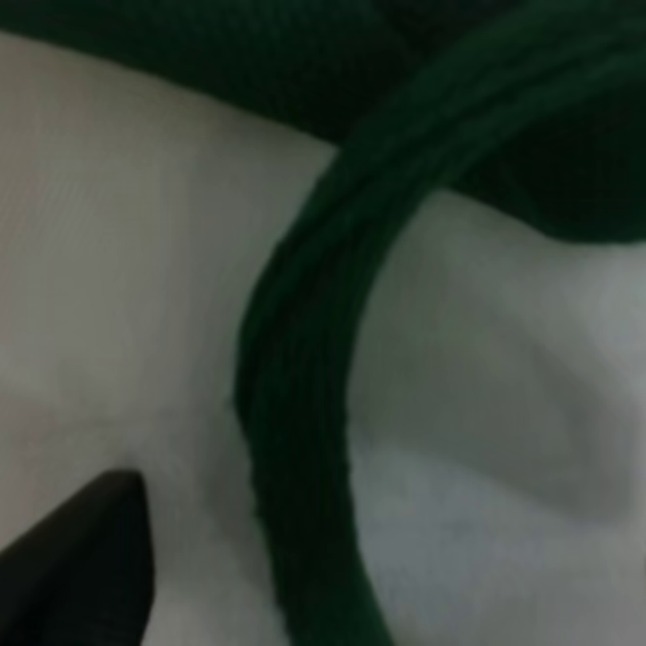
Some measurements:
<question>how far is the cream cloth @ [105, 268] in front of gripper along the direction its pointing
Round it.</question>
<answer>roughly 2cm</answer>
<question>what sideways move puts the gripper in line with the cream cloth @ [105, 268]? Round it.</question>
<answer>5cm left</answer>
